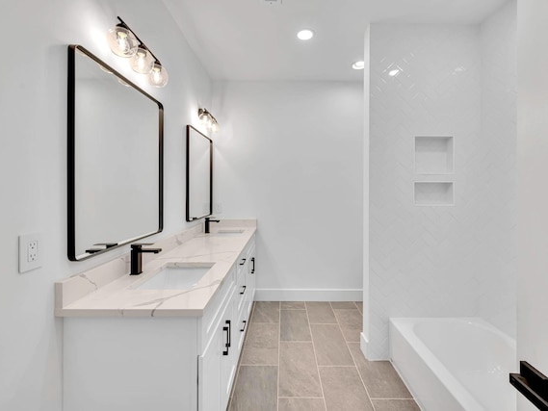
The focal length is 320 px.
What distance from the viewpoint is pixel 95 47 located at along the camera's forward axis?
152 centimetres

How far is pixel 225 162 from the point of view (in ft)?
12.6

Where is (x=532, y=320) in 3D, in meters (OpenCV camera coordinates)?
(0.50, 0.22, 0.61)

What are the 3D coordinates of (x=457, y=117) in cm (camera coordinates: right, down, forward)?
(144, -69, 249)

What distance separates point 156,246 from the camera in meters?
2.22

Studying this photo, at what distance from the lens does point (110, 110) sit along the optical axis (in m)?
1.62

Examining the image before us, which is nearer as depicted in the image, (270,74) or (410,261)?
(410,261)

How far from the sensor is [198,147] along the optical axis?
10.5 feet

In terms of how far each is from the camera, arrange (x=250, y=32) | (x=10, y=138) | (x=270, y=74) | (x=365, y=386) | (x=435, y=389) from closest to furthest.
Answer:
(x=10, y=138), (x=435, y=389), (x=365, y=386), (x=250, y=32), (x=270, y=74)

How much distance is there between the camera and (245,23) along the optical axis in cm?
257

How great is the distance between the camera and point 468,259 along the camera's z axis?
8.25 feet

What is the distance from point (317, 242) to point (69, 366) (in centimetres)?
292

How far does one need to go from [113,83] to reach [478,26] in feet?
8.81

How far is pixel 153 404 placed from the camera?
1242 mm

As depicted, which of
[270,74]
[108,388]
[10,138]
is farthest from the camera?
[270,74]

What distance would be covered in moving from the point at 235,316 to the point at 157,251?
32.2 inches

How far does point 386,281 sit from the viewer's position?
99.2 inches

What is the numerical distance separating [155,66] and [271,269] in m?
2.61

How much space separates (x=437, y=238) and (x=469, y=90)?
1.18 metres

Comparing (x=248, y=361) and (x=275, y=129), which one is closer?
(x=248, y=361)

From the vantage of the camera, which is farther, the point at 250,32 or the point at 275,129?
the point at 275,129

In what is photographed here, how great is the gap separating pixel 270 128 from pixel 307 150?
523 mm

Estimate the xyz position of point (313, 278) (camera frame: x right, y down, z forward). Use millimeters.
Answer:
(478, 884, 3863)
